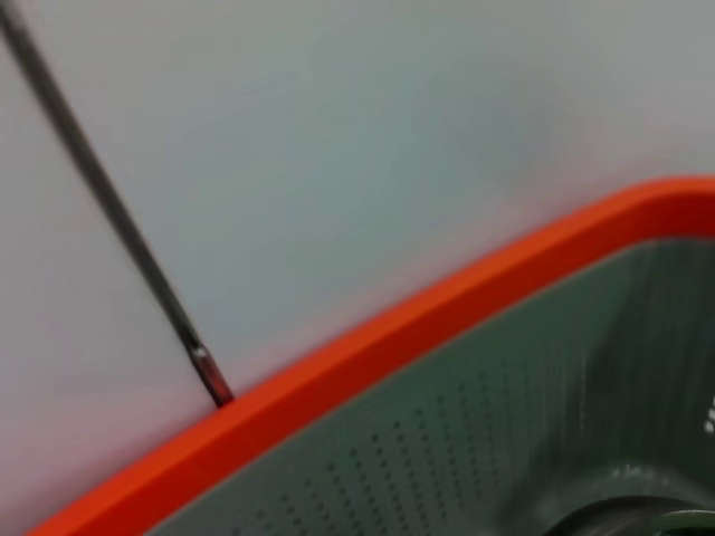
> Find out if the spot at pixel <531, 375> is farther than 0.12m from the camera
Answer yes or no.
yes
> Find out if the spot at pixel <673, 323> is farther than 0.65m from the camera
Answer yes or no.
no
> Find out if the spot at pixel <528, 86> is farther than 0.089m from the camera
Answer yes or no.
yes
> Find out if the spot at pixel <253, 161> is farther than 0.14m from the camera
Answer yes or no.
yes
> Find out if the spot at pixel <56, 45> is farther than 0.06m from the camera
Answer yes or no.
yes
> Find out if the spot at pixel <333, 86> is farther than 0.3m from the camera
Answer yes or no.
no
